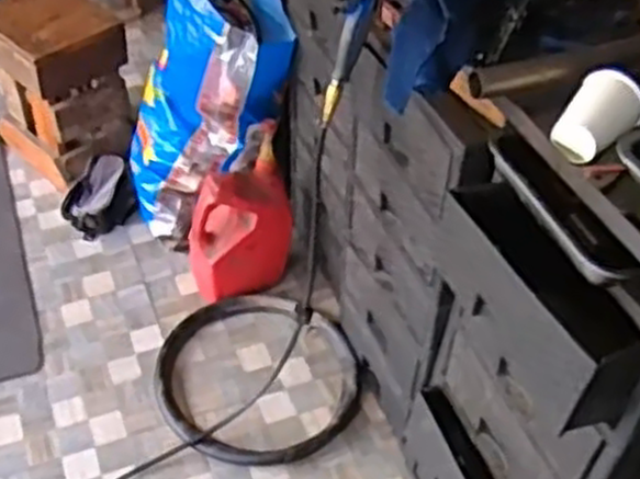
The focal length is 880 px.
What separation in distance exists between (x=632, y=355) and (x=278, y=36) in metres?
1.098

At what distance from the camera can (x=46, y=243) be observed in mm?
1973

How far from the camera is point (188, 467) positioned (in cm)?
160.0

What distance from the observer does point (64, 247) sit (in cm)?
197.2

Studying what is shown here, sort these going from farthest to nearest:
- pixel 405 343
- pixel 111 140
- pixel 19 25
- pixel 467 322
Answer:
1. pixel 111 140
2. pixel 19 25
3. pixel 405 343
4. pixel 467 322

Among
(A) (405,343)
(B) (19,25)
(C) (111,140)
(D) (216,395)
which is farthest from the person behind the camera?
(C) (111,140)

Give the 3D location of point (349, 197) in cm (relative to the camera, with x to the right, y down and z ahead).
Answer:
(5.3, -7.6, 161.3)

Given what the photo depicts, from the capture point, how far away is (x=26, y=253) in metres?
1.931

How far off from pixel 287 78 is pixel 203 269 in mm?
433

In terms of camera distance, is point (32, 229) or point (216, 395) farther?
point (32, 229)

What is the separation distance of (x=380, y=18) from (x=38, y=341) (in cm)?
100.2

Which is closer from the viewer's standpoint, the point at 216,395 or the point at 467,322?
the point at 467,322

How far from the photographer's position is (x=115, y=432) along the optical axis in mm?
1645

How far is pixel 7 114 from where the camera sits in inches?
84.28

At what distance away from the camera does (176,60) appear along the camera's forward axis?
1808 millimetres

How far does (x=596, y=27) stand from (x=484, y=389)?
523 millimetres

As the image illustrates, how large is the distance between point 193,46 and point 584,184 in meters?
1.037

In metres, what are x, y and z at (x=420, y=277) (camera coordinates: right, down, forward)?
(0.155, 0.060, 1.375)

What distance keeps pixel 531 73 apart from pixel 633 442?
433mm

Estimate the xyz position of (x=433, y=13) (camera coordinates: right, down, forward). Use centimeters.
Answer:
(12.6, -25.4, 100.6)

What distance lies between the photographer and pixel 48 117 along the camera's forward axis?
1998 mm

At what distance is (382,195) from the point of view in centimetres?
144.1

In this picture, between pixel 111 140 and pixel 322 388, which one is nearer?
pixel 322 388
